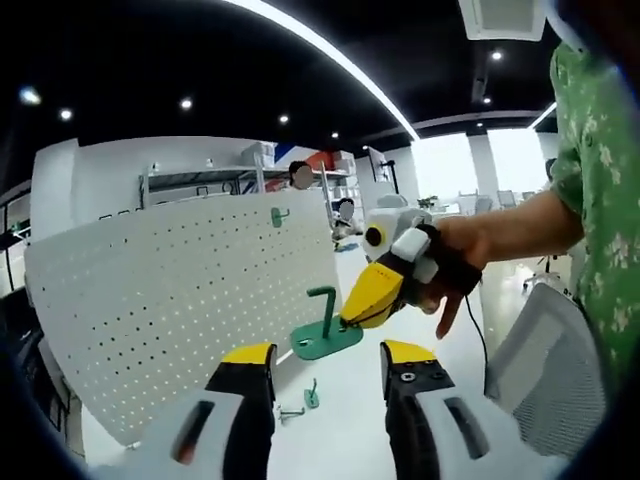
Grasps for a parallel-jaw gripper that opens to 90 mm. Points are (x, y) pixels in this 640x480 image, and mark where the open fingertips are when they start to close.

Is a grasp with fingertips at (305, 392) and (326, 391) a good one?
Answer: Yes

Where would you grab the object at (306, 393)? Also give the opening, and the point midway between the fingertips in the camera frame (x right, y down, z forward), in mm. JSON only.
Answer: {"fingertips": [[299, 394], [331, 394]], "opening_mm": 58, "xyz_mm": [-17, 262, 303]}

